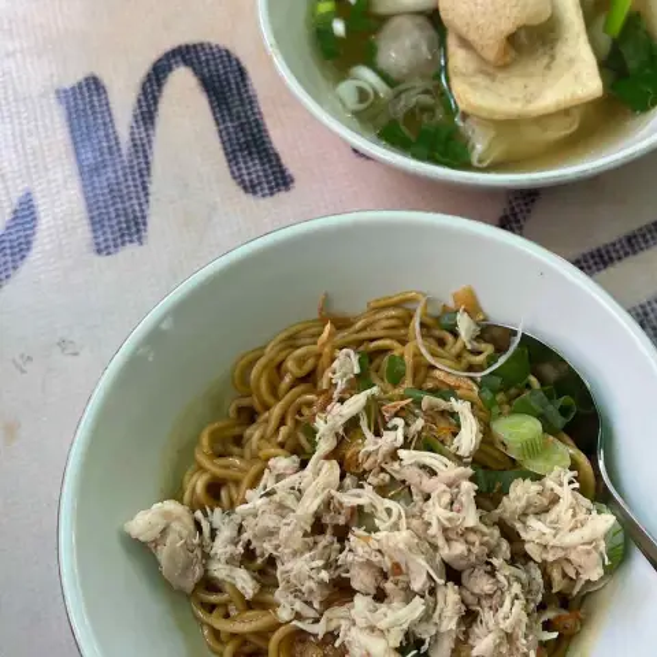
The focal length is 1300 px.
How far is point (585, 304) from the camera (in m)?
0.32
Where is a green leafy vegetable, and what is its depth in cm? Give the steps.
Pixel: (639, 67)
Endpoints: (631, 14), (646, 110)
Apparent span = sqrt((646 - 631)^2 + (110 - 14)^2) = 97 px
Real span: about 3.0 cm
Depth = focal length * real span / apparent span = 1300 * 3.0 / 97 = 40.2 cm
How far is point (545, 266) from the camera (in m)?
0.32
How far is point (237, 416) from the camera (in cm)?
34.6
